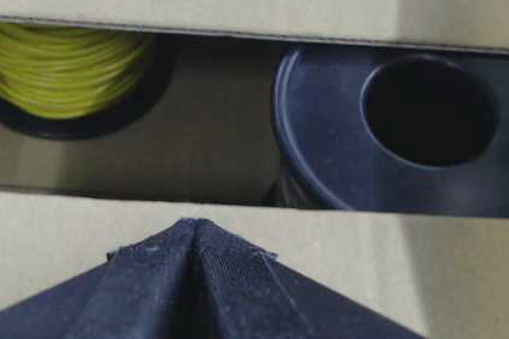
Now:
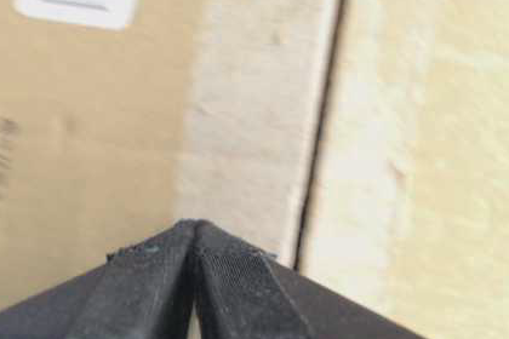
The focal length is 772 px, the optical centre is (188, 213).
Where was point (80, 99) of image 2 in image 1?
out of view
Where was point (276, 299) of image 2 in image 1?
on the gripper
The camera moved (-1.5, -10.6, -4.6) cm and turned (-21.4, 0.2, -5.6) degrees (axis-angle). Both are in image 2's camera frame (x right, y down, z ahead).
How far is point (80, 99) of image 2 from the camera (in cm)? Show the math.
Same point in image 1: out of view, so can't triangulate
Depth ≈ 20.7 cm
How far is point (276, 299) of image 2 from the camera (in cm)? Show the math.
Same point in image 1: it moves with the camera, so can't triangulate
Depth ≈ 9.4 cm
